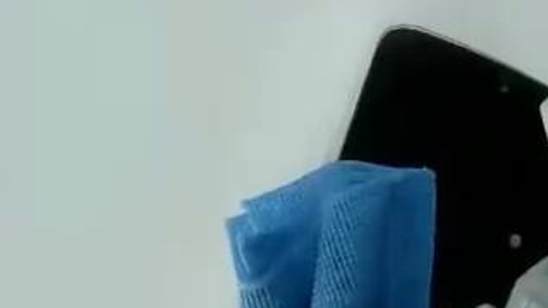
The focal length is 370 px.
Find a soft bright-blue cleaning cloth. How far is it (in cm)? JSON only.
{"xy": [332, 250], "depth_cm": 11.5}
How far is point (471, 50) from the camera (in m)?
0.17
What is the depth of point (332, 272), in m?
0.11
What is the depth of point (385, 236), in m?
0.12
